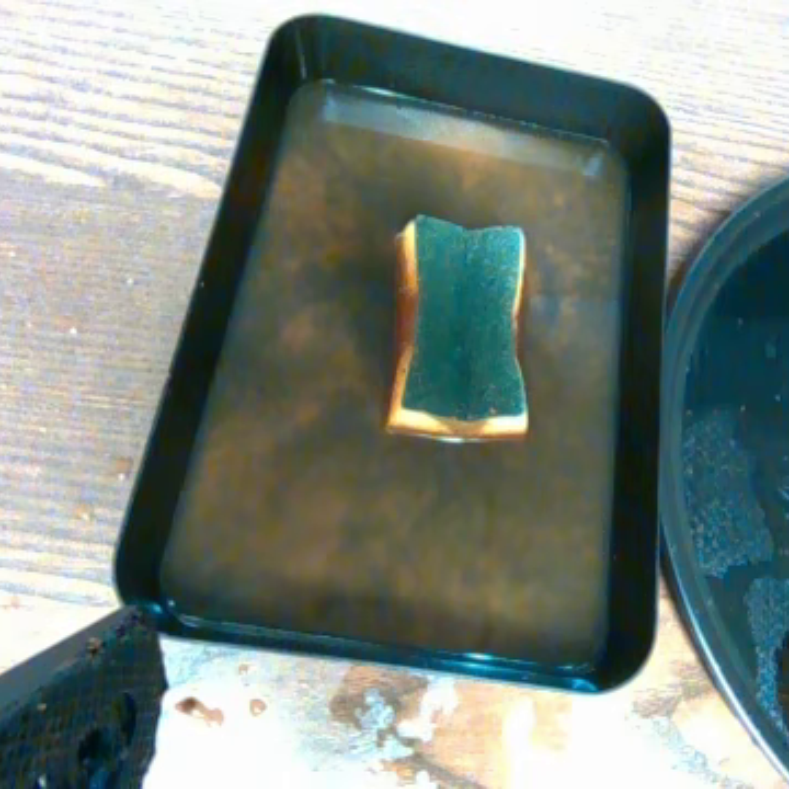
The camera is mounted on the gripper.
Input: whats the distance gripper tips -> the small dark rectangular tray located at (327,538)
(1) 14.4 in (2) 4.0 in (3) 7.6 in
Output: 3
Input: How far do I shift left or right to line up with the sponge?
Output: left: 0.2 in
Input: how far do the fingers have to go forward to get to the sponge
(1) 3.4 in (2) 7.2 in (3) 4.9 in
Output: 2
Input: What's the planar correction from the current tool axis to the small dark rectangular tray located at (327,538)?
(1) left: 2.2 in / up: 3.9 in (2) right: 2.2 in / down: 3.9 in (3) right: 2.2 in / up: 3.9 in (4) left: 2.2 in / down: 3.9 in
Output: 4
